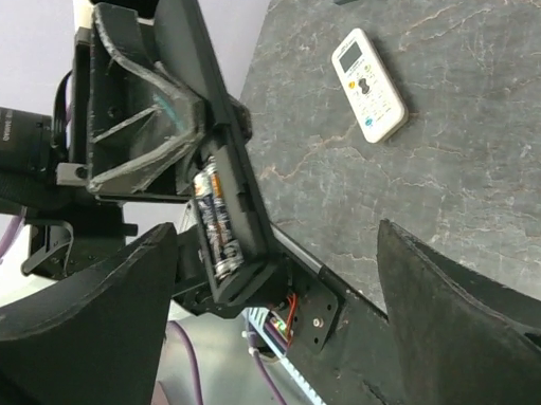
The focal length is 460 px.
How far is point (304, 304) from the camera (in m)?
0.504
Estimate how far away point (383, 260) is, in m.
0.142
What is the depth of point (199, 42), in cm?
19.1
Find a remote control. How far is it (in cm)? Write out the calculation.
Location: (377, 105)
Edge pixels: (346, 96), (388, 75)
Span in pixels = sqrt((388 - 346)**2 + (96 - 75)**2) = 47 px
True span ~ 5.0 cm
Depth = focal length * true span / span in pixels = 460 * 5.0 / 47 = 48.9 cm
